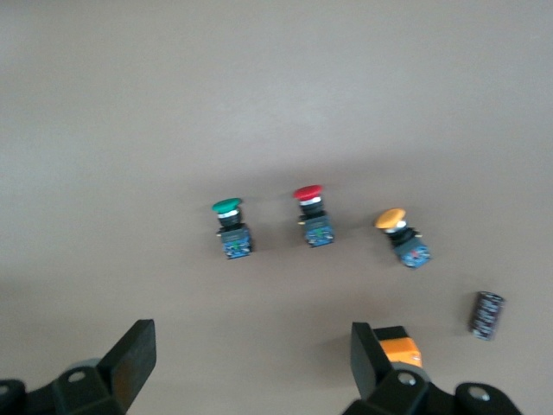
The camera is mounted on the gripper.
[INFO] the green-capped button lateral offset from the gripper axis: 5.5 centimeters to the left
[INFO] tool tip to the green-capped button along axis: 29.2 centimeters
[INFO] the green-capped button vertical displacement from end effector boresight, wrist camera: 3.1 centimeters up
